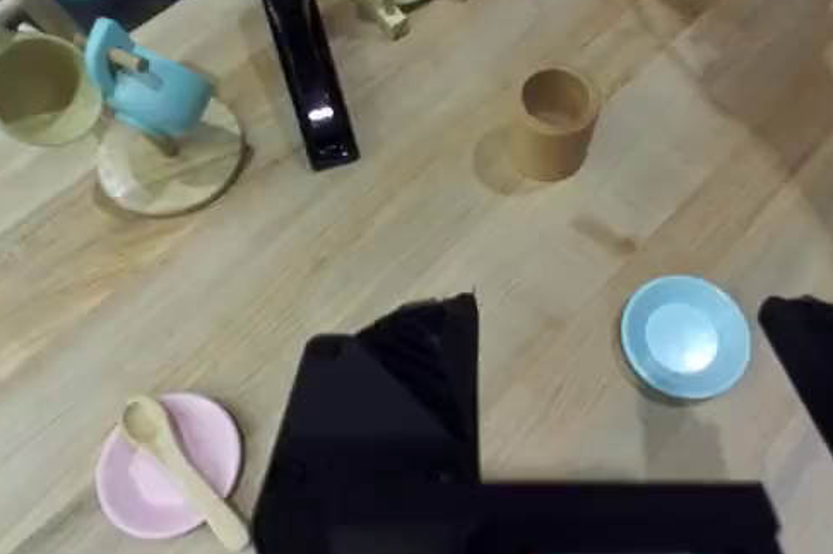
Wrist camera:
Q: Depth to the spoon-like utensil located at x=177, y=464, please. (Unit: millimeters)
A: 344 millimeters.
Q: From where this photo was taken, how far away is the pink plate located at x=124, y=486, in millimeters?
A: 349 millimeters.
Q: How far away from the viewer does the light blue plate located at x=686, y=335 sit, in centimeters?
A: 39 centimeters.
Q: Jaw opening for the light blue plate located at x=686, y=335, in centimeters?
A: 8 centimeters.
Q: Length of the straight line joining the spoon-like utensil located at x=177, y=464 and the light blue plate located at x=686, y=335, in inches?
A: 12 inches.
